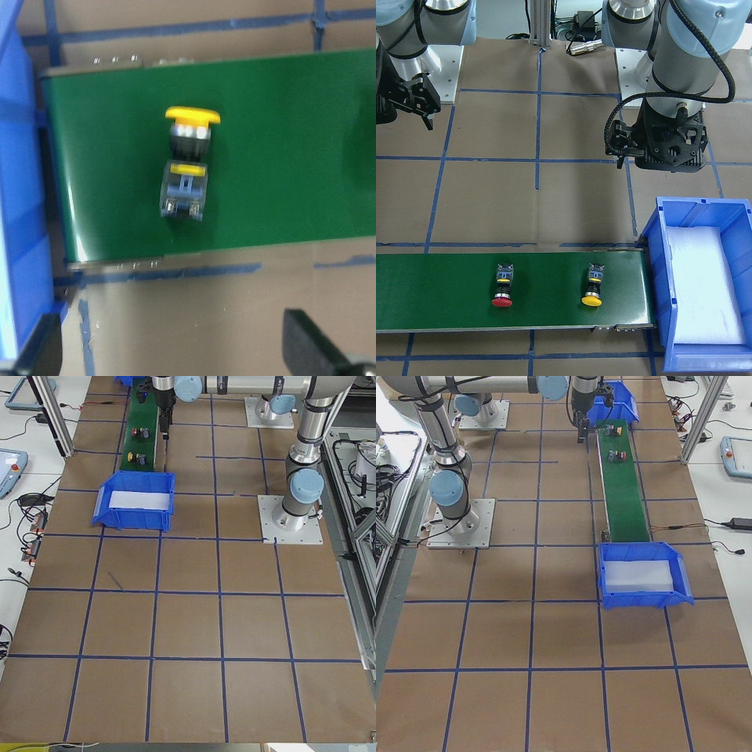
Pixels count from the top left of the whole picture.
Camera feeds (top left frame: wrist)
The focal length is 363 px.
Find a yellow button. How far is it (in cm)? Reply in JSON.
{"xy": [187, 168], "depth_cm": 28.7}
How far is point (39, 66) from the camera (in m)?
0.349
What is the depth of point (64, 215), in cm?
31.2
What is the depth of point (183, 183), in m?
0.286
